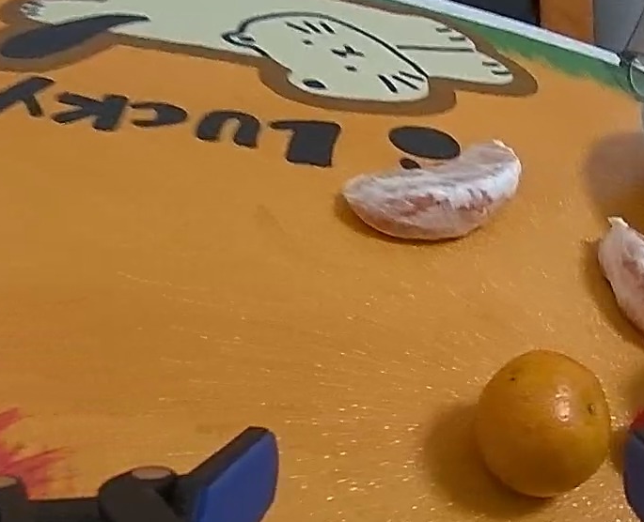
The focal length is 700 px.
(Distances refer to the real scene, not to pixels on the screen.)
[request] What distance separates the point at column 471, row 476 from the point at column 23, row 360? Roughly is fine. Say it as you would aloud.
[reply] fourteen centimetres
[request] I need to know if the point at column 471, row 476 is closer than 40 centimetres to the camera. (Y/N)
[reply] Y
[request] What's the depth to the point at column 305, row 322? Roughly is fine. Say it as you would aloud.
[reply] twenty-four centimetres
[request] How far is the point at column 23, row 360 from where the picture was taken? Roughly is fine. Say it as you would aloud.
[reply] twenty centimetres
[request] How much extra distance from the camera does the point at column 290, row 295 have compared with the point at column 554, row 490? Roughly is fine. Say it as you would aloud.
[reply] six centimetres
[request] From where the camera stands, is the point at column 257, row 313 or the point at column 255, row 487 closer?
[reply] the point at column 255, row 487
